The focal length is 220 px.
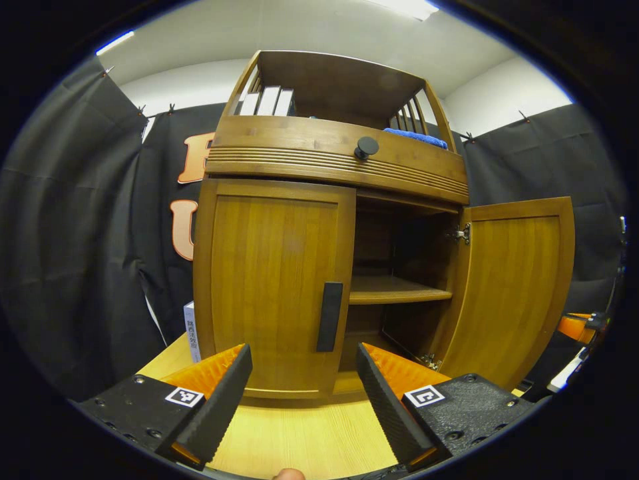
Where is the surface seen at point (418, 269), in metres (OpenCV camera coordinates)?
(0.280, 0.091, 0.551)

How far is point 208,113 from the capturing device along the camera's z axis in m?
0.777

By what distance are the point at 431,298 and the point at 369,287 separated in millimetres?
146

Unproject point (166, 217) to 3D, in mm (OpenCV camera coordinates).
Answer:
(-689, -117, 776)

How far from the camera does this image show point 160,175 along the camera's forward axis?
0.748m

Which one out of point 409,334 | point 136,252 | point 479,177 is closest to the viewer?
point 409,334

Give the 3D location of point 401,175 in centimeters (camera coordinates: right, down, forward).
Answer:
(15.2, -13.6, 35.8)

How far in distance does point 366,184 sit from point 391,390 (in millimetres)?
332

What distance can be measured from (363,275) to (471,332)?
0.387 m

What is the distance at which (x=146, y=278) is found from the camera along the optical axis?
0.723 metres

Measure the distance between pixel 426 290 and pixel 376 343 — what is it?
0.302 m

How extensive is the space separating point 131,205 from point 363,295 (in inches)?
39.13

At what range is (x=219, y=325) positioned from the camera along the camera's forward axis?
307 mm

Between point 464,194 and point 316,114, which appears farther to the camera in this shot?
point 316,114

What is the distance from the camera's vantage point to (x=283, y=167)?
1.061 ft

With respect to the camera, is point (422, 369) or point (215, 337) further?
point (215, 337)

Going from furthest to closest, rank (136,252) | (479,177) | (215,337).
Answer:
1. (479,177)
2. (136,252)
3. (215,337)

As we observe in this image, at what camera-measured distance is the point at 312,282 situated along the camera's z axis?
336mm

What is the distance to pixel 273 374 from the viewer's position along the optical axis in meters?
0.330

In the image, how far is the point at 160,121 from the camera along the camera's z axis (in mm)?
697

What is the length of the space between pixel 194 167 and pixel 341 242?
32.73 inches

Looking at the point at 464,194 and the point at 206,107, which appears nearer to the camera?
the point at 464,194

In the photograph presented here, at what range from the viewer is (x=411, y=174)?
0.364 m
